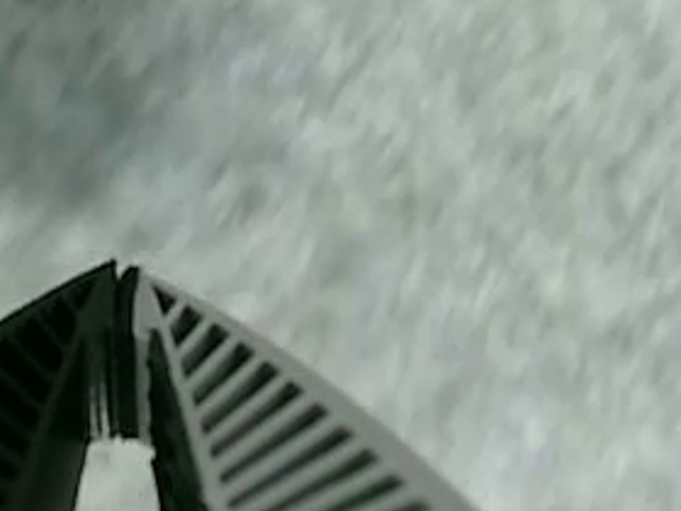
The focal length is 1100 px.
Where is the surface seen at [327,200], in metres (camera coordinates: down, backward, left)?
(-0.007, -0.146, 0.002)

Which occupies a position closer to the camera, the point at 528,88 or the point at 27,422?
the point at 27,422

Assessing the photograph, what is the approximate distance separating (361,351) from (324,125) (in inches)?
1.19

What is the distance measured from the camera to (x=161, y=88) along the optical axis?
0.137 m

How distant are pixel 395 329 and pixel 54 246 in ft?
0.152

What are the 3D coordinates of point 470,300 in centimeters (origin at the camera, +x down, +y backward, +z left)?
(0.6, -15.5, -1.7)

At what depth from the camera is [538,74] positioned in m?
0.154

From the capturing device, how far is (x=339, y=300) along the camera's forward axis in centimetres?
14.9

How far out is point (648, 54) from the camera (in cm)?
15.9

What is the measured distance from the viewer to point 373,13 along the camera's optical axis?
0.145 metres

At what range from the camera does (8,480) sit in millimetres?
95

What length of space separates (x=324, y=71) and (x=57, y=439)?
0.062 m

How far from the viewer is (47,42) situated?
0.132 m

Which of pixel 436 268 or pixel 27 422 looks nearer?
pixel 27 422

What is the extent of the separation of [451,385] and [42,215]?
59 mm

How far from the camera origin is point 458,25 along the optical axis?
0.490 ft

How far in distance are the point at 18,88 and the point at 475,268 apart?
0.065 meters

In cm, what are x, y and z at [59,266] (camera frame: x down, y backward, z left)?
(0.2, -13.7, 3.5)

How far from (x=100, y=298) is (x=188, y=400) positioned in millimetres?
24

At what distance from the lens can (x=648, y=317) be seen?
165mm
